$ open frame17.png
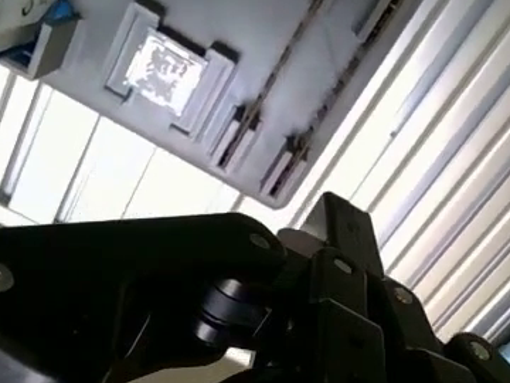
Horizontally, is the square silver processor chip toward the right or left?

Left.

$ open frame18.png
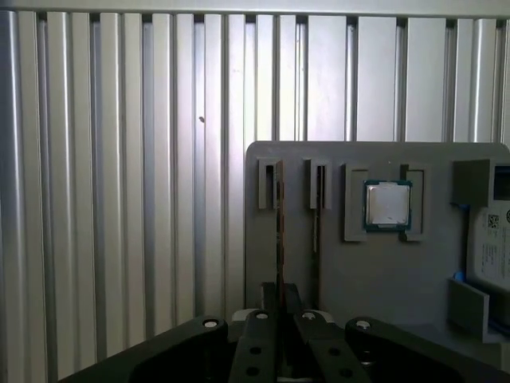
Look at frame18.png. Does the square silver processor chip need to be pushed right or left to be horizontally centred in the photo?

Left.

